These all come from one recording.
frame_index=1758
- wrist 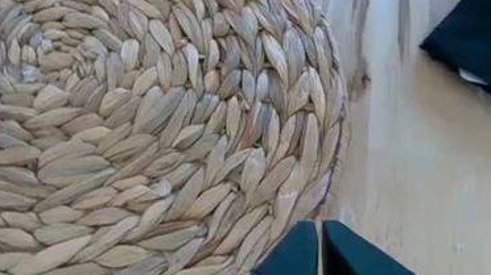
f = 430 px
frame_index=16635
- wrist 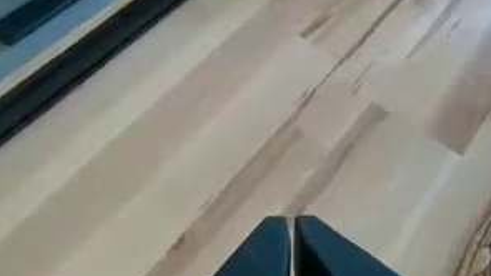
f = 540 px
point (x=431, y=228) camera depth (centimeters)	40.4
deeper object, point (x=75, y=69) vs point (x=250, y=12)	point (x=250, y=12)
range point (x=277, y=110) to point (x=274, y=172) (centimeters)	5.7
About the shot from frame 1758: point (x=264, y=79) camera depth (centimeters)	28.6
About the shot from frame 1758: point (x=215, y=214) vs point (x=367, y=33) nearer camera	point (x=215, y=214)
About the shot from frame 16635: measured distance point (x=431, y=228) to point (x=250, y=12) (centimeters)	24.5
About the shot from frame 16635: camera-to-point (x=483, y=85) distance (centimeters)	49.3
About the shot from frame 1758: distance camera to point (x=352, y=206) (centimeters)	25.6
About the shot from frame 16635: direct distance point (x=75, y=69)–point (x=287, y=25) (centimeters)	19.1
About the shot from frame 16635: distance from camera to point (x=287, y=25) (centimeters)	49.2
